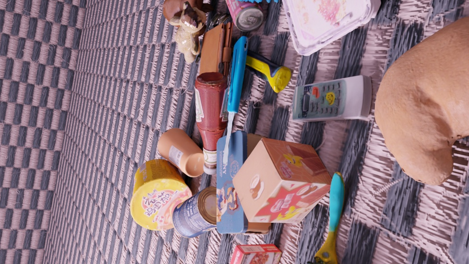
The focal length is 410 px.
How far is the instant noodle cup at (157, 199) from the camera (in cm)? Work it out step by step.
Edges: (159, 158), (159, 230)
True span across the view ≈ 16.2 cm
Span in the image = 230 - 158 = 72 px
Distance from the camera = focal length · true span / span in the image = 410 · 16.2 / 72 = 92.2 cm
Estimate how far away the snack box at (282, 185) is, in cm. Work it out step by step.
Edges: (232, 179), (331, 179)
True span across the view ≈ 14.0 cm
Span in the image = 331 - 232 = 99 px
Distance from the camera = focal length · true span / span in the image = 410 · 14.0 / 99 = 58.0 cm
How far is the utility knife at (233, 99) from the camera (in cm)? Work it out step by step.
Edges: (242, 36), (223, 164)
True span across the view ≈ 22.4 cm
Span in the image = √((242 - 223)² + (164 - 36)²) = 129 px
Distance from the camera = focal length · true span / span in the image = 410 · 22.4 / 129 = 71.2 cm
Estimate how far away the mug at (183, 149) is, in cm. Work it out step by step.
Edges: (159, 137), (203, 171)
True span across the view ≈ 12.3 cm
Span in the image = √((203 - 159)² + (171 - 137)²) = 56 px
Distance from the camera = focal length · true span / span in the image = 410 · 12.3 / 56 = 90.1 cm
